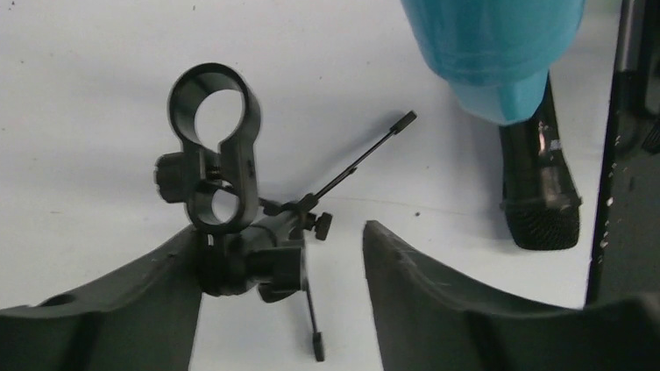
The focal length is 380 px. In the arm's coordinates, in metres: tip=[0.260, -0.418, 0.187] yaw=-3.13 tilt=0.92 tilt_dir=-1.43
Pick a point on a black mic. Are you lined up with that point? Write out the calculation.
Black mic: at (542, 200)
Where the gripper would land, going straight down: (287, 229)
Offset right in the picture ≈ 0.151 m
Offset up in the picture ≈ 0.008 m
Picture right, in the arm's axes = (cos(yaw), sin(yaw)) = (cos(-3.13), sin(-3.13)) = (-1.000, -0.012)
Picture up, in the arm's axes = (-sin(yaw), cos(yaw)) = (0.012, -1.000)
Move = offset right × picture right + offset up × picture up = 0.151 × (-1.000, -0.012) + 0.008 × (0.012, -1.000) = (-0.151, -0.010) m
Target = tip + move = (0.260, -0.418) + (-0.151, -0.010) = (0.109, -0.428) m
Distance to move = √((-0.151)² + (-0.010)²) = 0.151 m
Lined up (within 0.02 m)? 0.151 ≥ 0.02, so no
